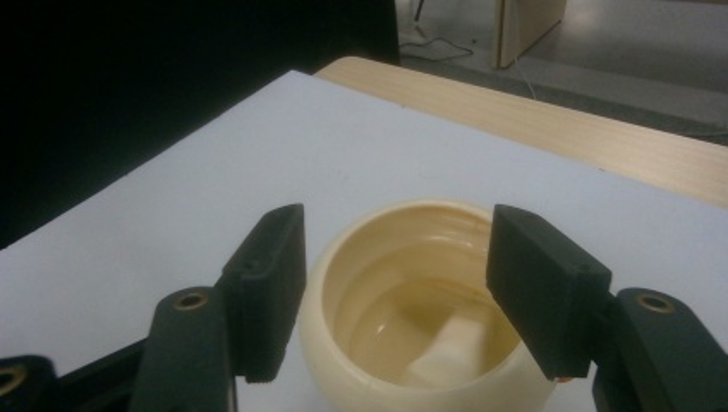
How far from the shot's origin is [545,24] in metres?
1.915

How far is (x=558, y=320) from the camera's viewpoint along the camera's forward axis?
0.072 meters

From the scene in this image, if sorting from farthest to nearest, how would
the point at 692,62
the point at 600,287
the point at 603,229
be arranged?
the point at 692,62, the point at 603,229, the point at 600,287

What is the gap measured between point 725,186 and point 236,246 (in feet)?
1.288

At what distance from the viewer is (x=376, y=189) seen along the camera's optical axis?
0.318 m

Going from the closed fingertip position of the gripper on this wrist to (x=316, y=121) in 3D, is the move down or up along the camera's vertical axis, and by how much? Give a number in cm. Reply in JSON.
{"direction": "up", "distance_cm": 10.0}

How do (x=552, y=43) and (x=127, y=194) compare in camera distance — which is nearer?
(x=127, y=194)

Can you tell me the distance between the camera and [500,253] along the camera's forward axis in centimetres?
9.4

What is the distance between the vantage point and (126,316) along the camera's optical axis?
28.3 cm

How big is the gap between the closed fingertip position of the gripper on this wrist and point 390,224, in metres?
0.069

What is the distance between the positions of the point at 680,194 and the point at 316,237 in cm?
27.2

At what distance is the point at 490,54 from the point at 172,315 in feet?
7.020

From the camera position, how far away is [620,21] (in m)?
1.929

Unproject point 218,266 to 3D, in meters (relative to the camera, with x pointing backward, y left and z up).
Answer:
(-0.298, 0.115, -0.049)

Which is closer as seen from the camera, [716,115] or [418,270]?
[418,270]

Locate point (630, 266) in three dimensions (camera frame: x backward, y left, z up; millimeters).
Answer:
(-238, -172, -39)

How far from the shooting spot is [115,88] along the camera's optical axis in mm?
474

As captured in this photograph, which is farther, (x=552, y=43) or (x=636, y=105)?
(x=552, y=43)

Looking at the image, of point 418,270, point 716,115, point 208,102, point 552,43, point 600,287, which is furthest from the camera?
point 552,43

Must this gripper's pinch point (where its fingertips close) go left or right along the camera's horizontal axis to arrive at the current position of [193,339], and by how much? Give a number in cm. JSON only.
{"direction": "left", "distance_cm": 3.5}

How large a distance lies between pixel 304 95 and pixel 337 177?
0.571 feet

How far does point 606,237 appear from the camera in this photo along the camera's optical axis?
0.256m

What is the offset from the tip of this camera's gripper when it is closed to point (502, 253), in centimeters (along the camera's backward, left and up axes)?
(1.9, -2.6, -0.5)

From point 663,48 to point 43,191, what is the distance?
226.4cm

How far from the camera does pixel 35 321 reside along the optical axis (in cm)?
29.5

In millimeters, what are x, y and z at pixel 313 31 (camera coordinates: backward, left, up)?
(-691, 93, 323)

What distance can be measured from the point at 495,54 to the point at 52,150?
5.804ft
